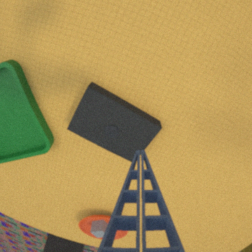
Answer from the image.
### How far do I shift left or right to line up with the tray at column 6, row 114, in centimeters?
About 23.3 cm to the left.

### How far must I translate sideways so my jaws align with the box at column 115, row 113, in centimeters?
Estimate: 3.2 cm to the left.

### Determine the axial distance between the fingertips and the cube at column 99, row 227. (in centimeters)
It's 10.8 cm.

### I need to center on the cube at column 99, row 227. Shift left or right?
Should be left.

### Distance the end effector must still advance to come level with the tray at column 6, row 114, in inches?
Roughly 5.4 in ahead of the tips.

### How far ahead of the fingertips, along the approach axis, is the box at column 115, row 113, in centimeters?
Still 11.8 cm.

